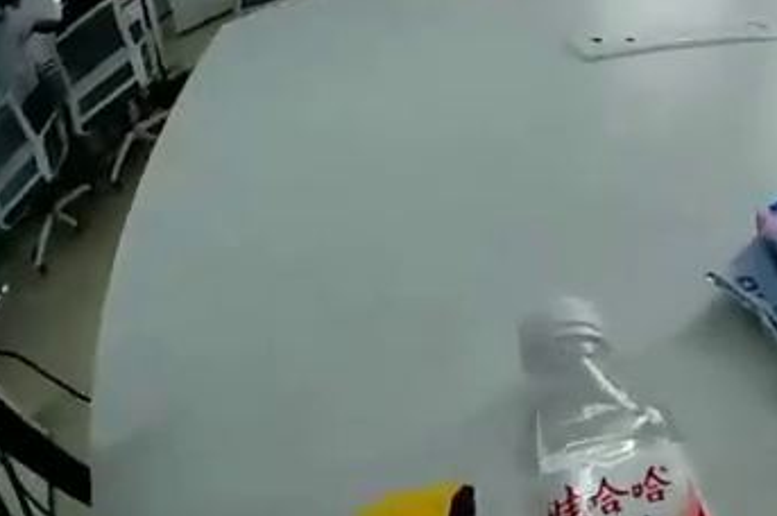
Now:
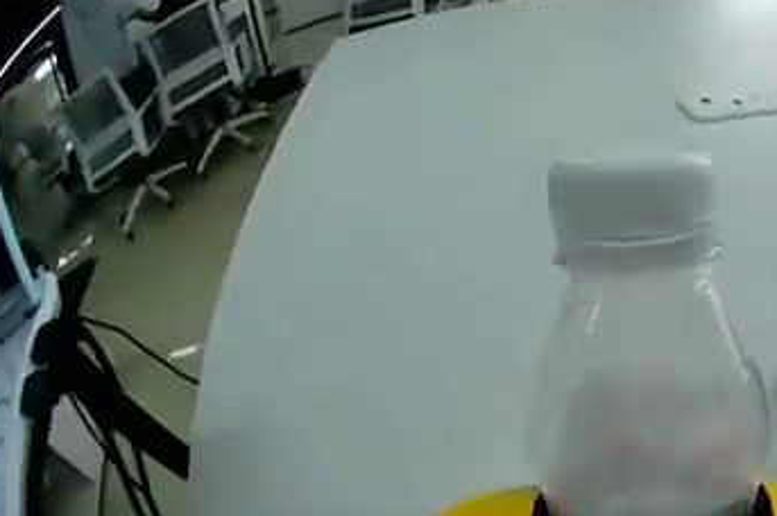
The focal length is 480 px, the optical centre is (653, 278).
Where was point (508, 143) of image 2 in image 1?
[391, 99]
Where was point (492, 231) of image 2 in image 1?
[374, 188]
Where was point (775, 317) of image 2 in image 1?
[689, 247]
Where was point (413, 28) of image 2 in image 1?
[303, 2]
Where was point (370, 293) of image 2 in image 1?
[250, 270]
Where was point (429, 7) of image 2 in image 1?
out of view
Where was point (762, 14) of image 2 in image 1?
out of view
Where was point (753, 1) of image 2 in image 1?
out of view
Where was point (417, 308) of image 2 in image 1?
[298, 280]
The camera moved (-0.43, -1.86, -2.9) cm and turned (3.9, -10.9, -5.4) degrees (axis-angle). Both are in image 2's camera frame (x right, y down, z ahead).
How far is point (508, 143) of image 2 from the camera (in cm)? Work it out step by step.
Same point in image 1: (391, 99)
Lens distortion: too large to triangulate
Depth ≈ 40.0 cm
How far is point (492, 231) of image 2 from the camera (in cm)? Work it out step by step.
Same point in image 1: (374, 188)
Lens distortion: too large to triangulate
Depth ≈ 31.8 cm
